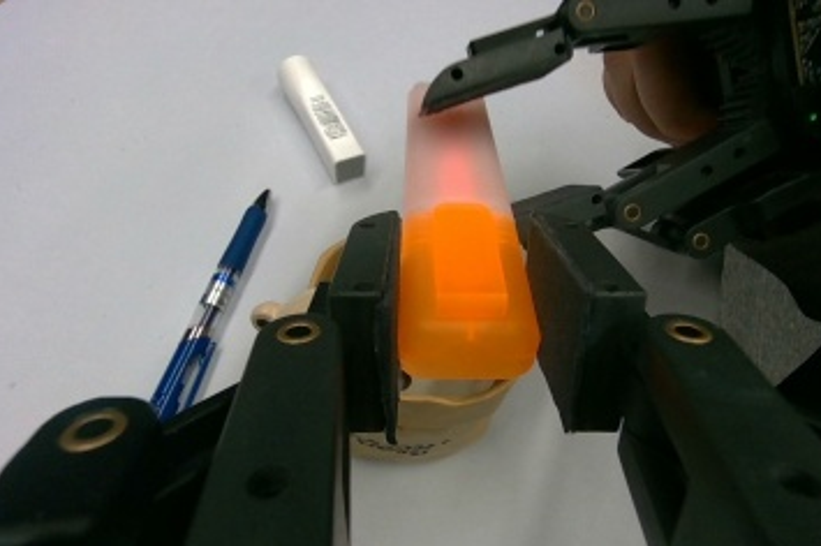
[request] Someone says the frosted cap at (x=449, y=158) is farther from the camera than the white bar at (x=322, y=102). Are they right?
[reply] no
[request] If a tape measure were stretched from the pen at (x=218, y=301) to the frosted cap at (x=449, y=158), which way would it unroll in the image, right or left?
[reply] right
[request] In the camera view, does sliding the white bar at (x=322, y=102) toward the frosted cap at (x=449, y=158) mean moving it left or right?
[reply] right
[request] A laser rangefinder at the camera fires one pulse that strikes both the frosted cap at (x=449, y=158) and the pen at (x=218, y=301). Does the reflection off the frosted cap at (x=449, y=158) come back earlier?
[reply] yes
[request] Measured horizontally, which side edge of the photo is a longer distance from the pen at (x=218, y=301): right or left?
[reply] right
